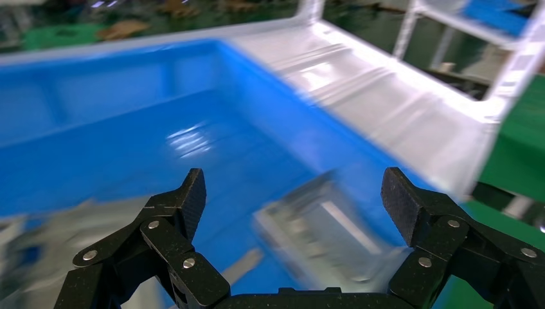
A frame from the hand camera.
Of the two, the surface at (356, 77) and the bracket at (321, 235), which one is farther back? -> The surface at (356, 77) is the farther one.
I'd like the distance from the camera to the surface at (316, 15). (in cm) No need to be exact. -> Around 68cm.
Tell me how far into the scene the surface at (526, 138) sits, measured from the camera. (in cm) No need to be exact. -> About 105cm.
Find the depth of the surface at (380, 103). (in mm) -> Close to 471mm.
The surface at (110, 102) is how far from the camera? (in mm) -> Somewhere near 338mm.
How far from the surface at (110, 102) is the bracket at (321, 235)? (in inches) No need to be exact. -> 11in
